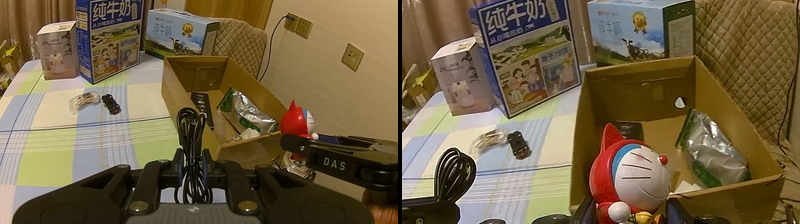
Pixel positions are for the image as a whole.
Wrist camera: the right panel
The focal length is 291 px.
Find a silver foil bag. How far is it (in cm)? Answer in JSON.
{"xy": [713, 153], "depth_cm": 38.8}
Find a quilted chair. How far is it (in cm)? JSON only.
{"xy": [748, 53], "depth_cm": 82.8}
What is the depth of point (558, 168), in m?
0.511
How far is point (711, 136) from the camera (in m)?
0.429
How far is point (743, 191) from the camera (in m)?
0.258
